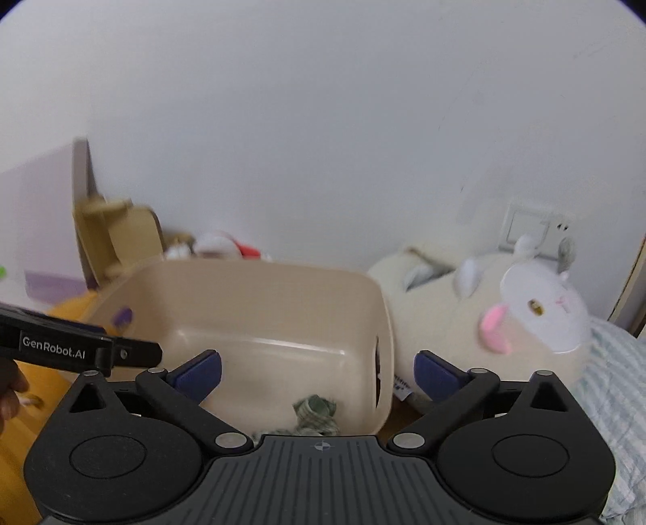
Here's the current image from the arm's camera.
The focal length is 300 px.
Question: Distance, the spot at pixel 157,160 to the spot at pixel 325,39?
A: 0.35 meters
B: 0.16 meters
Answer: A

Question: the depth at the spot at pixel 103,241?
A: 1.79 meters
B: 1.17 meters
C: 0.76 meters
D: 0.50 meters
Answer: D

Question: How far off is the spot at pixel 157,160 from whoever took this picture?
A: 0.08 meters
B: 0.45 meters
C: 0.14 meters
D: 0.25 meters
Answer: B

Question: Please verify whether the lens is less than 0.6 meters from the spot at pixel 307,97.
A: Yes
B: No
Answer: A

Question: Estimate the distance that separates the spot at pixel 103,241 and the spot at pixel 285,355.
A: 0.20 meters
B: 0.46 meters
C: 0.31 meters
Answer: B

